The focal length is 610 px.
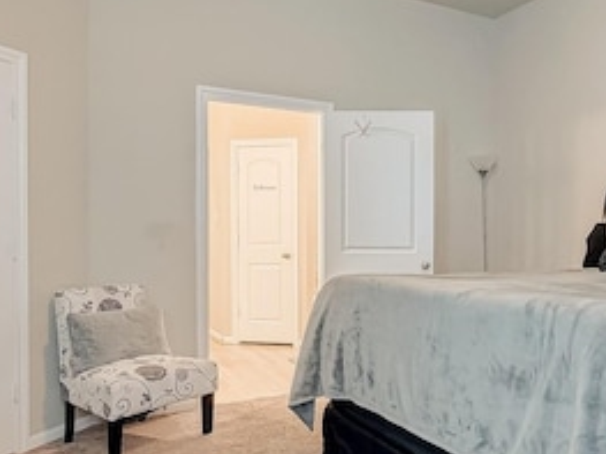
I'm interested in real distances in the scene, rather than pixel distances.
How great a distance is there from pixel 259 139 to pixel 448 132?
2480mm

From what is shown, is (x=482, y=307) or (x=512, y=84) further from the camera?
(x=512, y=84)

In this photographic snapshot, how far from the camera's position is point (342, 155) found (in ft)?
15.4

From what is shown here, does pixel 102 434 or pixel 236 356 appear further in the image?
pixel 236 356

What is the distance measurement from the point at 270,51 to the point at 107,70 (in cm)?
108

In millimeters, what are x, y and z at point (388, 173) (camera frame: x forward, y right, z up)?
(4694, 697, 408)

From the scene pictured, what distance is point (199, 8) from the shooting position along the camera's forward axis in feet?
14.4

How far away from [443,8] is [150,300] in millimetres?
3287

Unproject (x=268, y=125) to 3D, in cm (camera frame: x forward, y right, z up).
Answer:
(697, -28, 110)

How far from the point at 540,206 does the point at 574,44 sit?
4.15 feet

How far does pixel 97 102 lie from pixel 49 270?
1.07 metres

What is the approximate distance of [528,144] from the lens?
4.76 meters

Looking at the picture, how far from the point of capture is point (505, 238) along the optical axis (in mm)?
4979

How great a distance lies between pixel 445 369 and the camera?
1963mm

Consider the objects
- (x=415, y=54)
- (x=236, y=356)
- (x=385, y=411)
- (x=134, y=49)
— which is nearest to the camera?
(x=385, y=411)

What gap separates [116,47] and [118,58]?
7 cm

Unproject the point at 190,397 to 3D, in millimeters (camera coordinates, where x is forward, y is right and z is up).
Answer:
(3508, -557, -928)

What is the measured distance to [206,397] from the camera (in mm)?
3698

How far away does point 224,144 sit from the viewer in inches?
283

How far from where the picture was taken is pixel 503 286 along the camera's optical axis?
2.05 metres

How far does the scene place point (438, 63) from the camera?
5121 millimetres

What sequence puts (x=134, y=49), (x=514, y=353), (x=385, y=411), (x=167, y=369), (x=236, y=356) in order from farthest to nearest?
(x=236, y=356) > (x=134, y=49) > (x=167, y=369) > (x=385, y=411) > (x=514, y=353)

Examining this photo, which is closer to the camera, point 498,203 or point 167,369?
point 167,369
